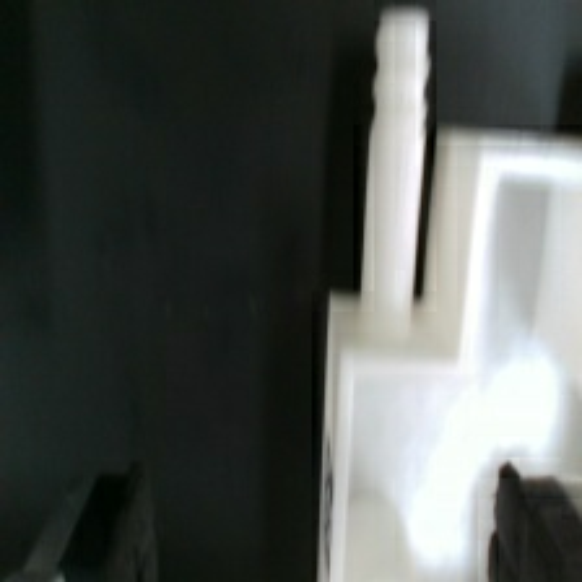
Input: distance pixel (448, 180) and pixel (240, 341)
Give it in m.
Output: 0.072
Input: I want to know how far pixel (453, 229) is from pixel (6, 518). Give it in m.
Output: 0.161
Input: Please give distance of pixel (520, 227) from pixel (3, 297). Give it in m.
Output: 0.164
